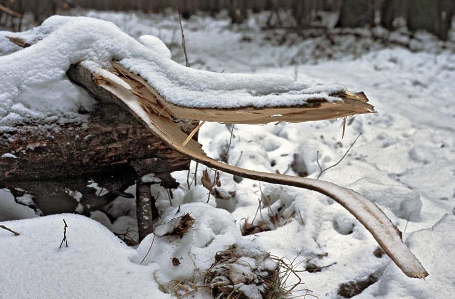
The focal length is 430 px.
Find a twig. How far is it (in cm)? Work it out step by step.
Position in the image: (223, 159)
Endpoints: (208, 201), (234, 123)
Span in pixels = √((234 − 208)² + (201 − 123)²) = 82 px
Real span ≈ 27.5 cm
Depth = focal length × real span ÷ span in pixels = 430 × 27.5 ÷ 82 = 144.2 cm
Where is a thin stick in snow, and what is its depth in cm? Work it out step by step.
Position in the image: (183, 39)
Endpoints: (177, 7), (188, 67)
Span in pixels = √((188 − 177)² + (67 − 7)²) = 61 px
Real span ≈ 23.1 cm
Depth = focal length × real span ÷ span in pixels = 430 × 23.1 ÷ 61 = 162.8 cm
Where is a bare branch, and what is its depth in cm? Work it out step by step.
Position in the image: (337, 162)
Endpoints: (316, 178), (361, 134)
Span in pixels = √((361 − 316)² + (178 − 134)²) = 63 px
Real span ≈ 24.8 cm
Depth = focal length × real span ÷ span in pixels = 430 × 24.8 ÷ 63 = 169.3 cm
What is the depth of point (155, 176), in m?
1.35
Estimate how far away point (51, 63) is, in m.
1.29
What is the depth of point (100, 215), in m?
1.43
